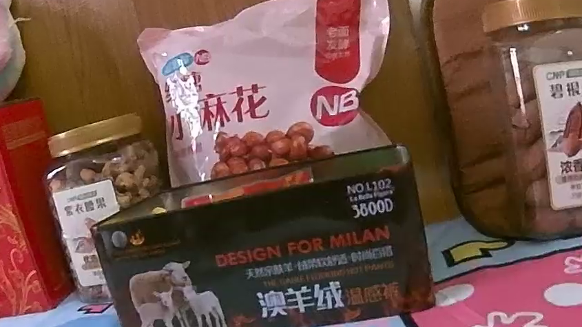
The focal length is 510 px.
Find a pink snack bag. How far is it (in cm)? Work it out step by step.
Pixel: (266, 88)
Edges: (165, 111), (382, 59)
Size in the image = sqrt((382 - 165)^2 + (111 - 59)^2) = 223 px
True size: about 19.6 cm
Depth = focal length * true size / size in the image = 510 * 19.6 / 223 = 44.8 cm
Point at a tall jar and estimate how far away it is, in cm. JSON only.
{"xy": [556, 72], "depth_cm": 29.0}
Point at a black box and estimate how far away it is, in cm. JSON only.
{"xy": [315, 243], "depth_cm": 27.8}
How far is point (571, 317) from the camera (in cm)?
22.8
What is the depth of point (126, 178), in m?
0.399
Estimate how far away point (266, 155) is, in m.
0.405
